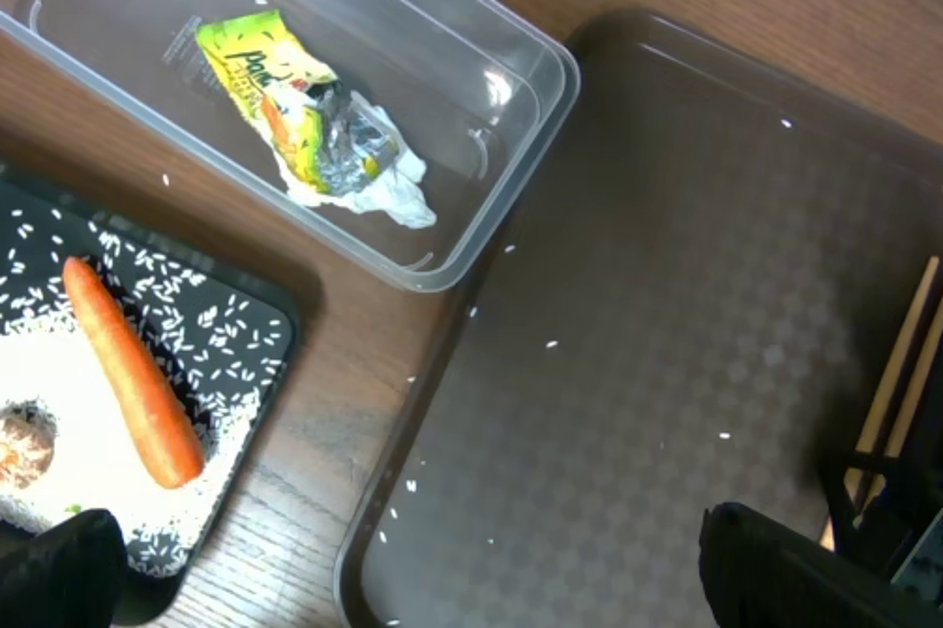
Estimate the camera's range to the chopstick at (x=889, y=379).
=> 36.5 cm.
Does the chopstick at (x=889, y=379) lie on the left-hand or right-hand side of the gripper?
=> Right.
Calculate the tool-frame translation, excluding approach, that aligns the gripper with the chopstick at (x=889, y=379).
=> 28.9 cm right / 11.9 cm down.
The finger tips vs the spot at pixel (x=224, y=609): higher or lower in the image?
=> Higher.
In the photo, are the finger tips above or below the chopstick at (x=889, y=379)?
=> Below.
